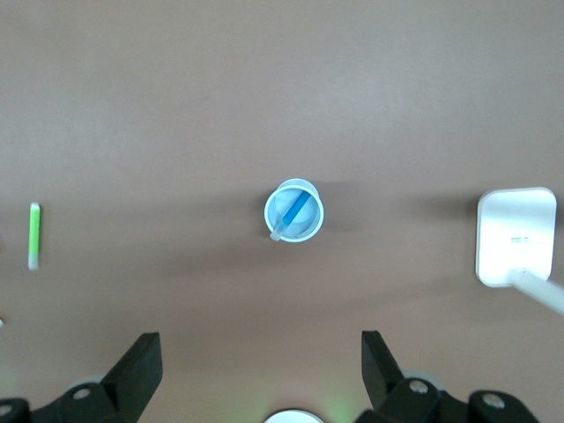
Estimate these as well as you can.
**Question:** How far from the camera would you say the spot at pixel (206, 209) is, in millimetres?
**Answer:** Somewhere near 634 mm.

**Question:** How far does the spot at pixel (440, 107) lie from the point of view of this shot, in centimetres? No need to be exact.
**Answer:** I'd estimate 56 cm.

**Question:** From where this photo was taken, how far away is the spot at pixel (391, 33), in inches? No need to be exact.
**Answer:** It's 21 in away.

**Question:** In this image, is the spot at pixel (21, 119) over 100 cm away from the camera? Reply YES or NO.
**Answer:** NO

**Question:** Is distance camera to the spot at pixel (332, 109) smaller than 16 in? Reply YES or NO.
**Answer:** NO

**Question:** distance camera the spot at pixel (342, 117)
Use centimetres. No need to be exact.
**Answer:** Around 58 cm.

